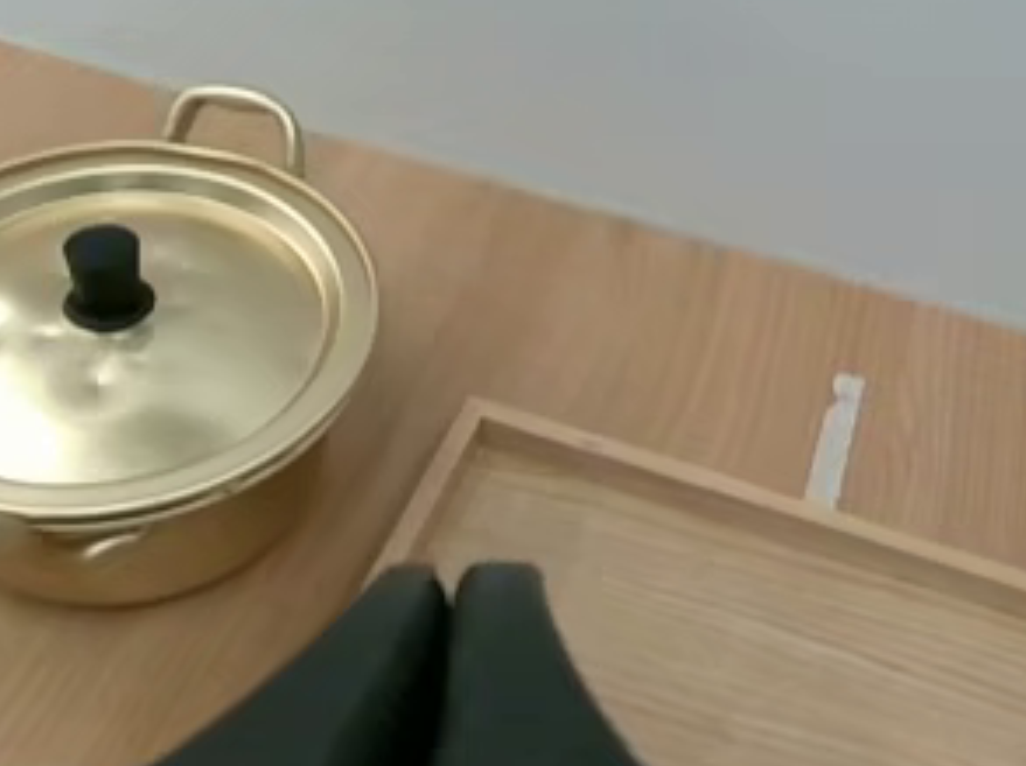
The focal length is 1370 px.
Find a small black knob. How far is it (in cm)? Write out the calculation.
Position in the image: (106, 271)
Endpoints: (108, 225), (108, 330)
Size in pixels = 330 - 225 = 105 px
Physical size: about 3.3 cm
Depth = focal length * physical size / size in pixels = 1370 * 3.3 / 105 = 43.1 cm
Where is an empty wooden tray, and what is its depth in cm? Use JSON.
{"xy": [884, 750], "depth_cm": 41.6}
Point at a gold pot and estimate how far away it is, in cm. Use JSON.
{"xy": [117, 533], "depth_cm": 38.3}
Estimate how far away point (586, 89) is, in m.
0.57
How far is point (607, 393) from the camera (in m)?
0.53
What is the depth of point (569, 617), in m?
0.44
